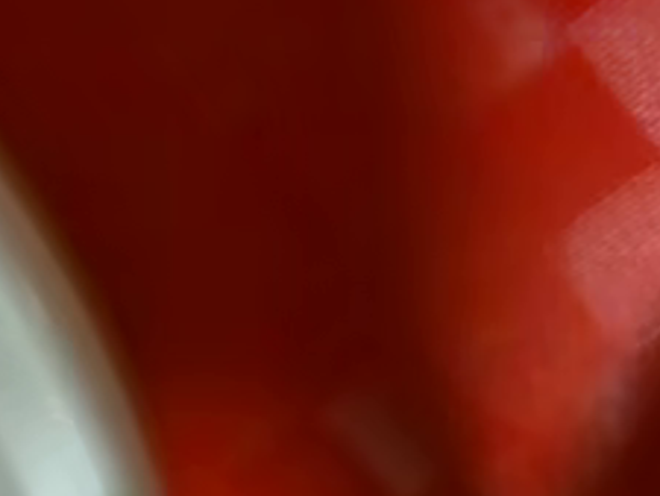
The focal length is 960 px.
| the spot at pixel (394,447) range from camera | 9.0 cm. |
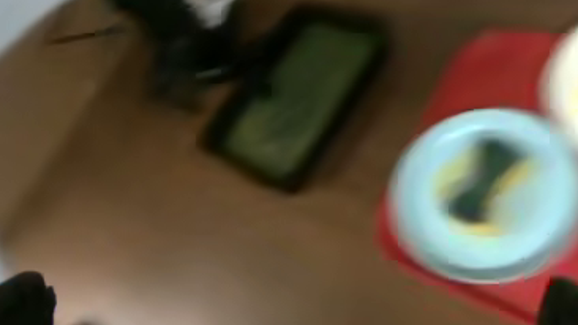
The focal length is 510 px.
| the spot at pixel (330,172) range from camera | 64.8 cm. |
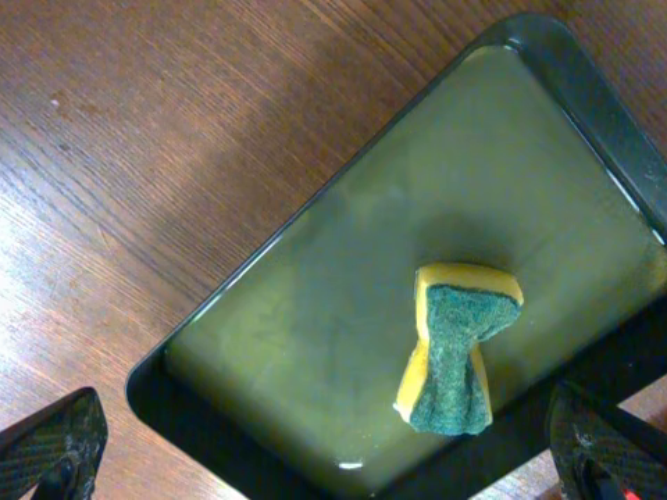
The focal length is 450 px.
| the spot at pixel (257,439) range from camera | 29.3 cm. |
